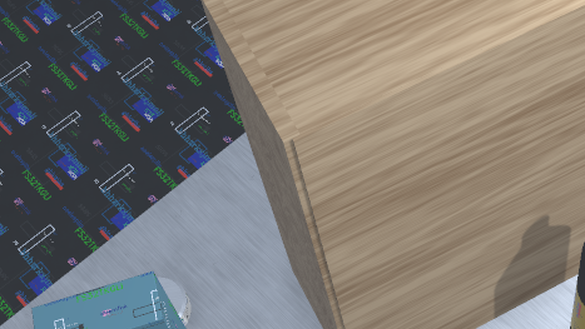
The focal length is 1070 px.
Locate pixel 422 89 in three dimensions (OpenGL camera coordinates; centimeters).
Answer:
(11.4, 6.6, -93.2)

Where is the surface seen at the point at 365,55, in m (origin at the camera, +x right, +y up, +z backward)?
(0.064, 0.097, -0.946)

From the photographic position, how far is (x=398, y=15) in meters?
0.965

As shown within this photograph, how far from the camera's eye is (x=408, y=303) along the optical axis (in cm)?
126.1

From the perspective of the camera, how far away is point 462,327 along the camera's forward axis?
1.392 meters

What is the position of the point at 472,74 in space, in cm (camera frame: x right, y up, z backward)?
(16.1, 8.1, -94.8)

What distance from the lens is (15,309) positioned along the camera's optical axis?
91.28 inches

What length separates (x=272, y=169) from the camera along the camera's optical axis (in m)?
1.111

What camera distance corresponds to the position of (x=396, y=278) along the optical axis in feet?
3.921

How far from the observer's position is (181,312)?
1.461m

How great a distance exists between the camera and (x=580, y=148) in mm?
1151

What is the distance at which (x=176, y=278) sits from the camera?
5.014ft
